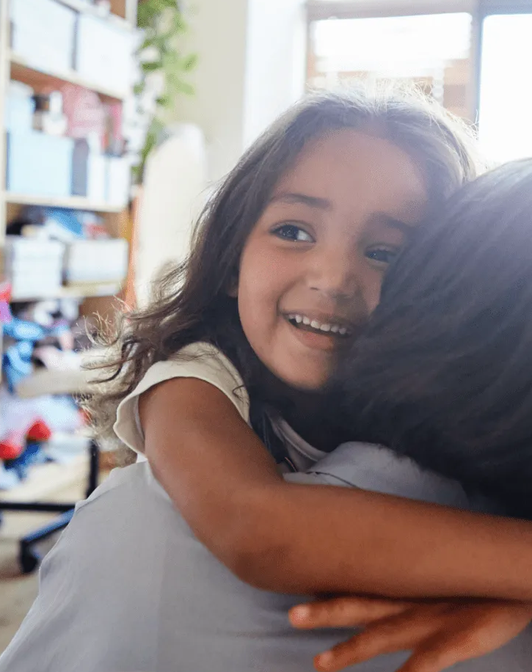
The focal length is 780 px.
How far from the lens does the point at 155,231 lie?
12.9 ft

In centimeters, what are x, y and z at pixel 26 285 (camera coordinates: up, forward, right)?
(19, 297, -91)

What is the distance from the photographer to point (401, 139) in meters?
0.97

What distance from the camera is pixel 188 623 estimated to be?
0.52 metres

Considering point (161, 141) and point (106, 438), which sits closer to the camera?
point (106, 438)

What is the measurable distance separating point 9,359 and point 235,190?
2002mm

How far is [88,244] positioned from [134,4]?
124cm

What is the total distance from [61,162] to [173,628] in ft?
9.58

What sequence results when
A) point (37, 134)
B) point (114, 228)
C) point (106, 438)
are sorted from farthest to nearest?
point (114, 228) → point (37, 134) → point (106, 438)

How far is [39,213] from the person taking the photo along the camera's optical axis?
10.7 feet

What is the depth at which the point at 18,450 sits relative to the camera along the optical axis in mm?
3015

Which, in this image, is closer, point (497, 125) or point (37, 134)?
point (37, 134)

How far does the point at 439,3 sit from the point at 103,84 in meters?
2.38

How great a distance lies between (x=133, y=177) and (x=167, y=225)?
311 mm

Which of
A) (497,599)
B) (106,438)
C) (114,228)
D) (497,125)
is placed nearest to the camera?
(497,599)

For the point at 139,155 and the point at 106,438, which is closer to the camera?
the point at 106,438

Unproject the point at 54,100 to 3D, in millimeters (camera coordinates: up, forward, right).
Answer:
(962, 3175, -864)

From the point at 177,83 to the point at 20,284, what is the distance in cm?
166

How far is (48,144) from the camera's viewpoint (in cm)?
308

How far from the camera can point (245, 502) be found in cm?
60

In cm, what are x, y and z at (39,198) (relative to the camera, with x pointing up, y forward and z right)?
(55, 310, -90)

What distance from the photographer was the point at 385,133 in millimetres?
972

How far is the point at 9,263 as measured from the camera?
2858mm
